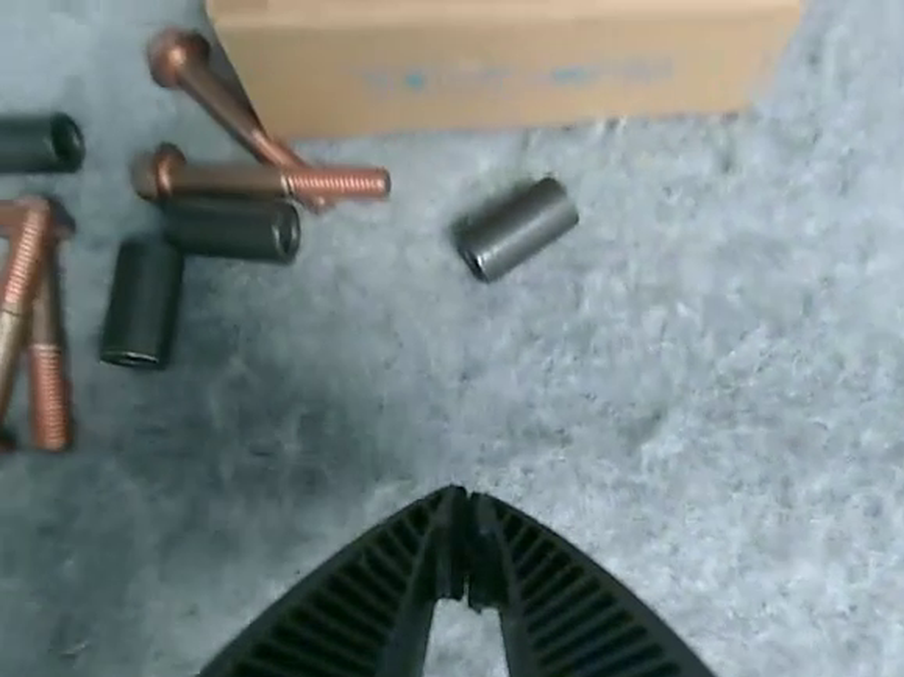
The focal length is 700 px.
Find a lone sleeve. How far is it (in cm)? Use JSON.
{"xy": [516, 230], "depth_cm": 20.1}
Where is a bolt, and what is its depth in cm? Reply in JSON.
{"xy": [258, 178], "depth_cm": 20.4}
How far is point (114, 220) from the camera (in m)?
0.214
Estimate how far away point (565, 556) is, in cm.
10.9
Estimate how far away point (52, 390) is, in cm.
19.6
